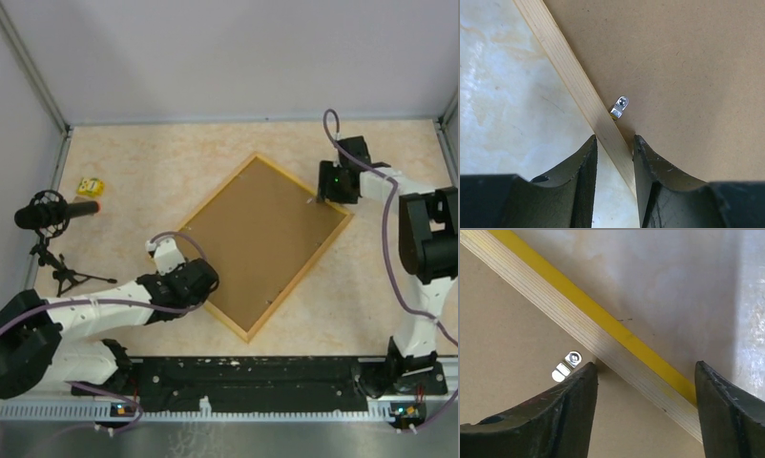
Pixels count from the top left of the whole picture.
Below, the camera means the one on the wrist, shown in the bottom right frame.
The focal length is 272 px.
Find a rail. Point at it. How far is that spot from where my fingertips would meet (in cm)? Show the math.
Where the fingertips would meet: at (646, 368), depth: about 14.9 cm
Rail: at (532, 285), depth: about 13.8 cm
Forward = object depth - fingertip depth = 13.8 - 14.9 = -1.1 cm
Right of the fingertips: about -5.8 cm
Down from the fingertips: about -4.4 cm
Straight-line distance = sqrt(forward^2 + right^2 + down^2) = sqrt((-1.1)^2 + (-5.8)^2 + (-4.4)^2) = 7.4 cm
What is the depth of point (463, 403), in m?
0.182
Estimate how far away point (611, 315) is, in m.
0.148
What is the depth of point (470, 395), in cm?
17.8
